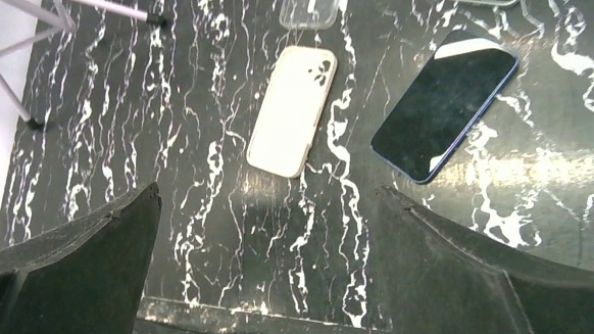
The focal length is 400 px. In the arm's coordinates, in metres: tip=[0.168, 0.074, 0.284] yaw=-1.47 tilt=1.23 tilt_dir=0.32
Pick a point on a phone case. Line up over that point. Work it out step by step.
Phone case: pixel (304, 69)
Where the gripper would land: (421, 235)
Gap right in the image ≈ -0.110 m
Gap up in the image ≈ 0.194 m
Image right, in the arm's axes = (cos(yaw), sin(yaw)) = (cos(-1.47), sin(-1.47)) = (0.101, -0.995)
Image up, in the arm's axes = (-sin(yaw), cos(yaw)) = (0.995, 0.101)
Move = gap right × image right + gap up × image up = -0.110 × (0.101, -0.995) + 0.194 × (0.995, 0.101) = (0.182, 0.129) m
Goal = tip + move = (0.168, 0.074) + (0.182, 0.129) = (0.350, 0.203) m
Distance to move = √(0.182² + 0.129²) = 0.223 m
Lined up before moving (within 0.02 m)? 0.223 ≥ 0.02, so no
